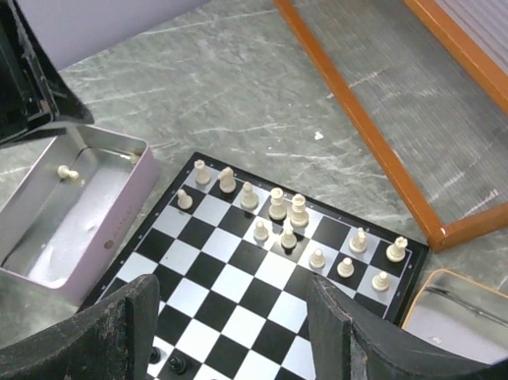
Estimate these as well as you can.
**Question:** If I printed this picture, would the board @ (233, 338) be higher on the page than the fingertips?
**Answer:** No.

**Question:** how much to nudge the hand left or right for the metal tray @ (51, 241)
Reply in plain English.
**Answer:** 22 centimeters to the left to line up with the metal tray @ (51, 241).

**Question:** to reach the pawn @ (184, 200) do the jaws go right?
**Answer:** No.

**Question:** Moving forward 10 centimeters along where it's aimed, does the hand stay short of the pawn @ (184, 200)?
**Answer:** Yes.

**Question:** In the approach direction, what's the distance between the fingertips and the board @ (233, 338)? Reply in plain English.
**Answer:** It's 10 centimeters.

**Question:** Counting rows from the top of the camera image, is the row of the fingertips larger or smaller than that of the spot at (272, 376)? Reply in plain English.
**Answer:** The row number is smaller for the fingertips.

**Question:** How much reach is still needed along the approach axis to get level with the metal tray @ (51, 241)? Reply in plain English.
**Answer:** Looks like 22 centimeters.

